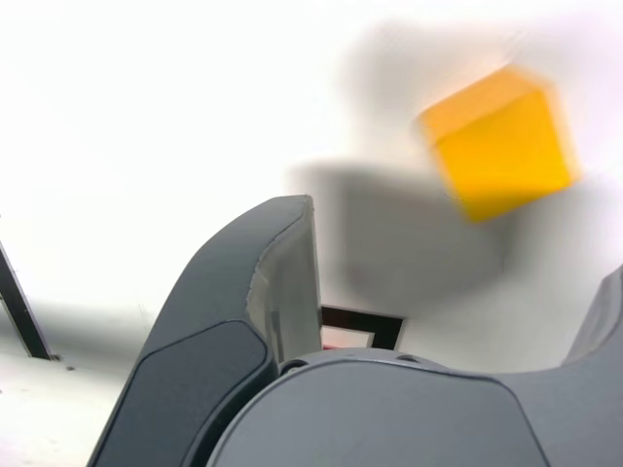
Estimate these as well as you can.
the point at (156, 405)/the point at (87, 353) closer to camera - the point at (156, 405)
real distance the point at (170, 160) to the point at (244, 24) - 78 mm
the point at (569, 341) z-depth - 226 mm
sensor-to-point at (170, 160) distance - 199 mm
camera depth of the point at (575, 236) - 190 mm
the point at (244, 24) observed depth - 160 mm
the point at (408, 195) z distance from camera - 191 mm
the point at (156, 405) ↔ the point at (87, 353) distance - 289 mm
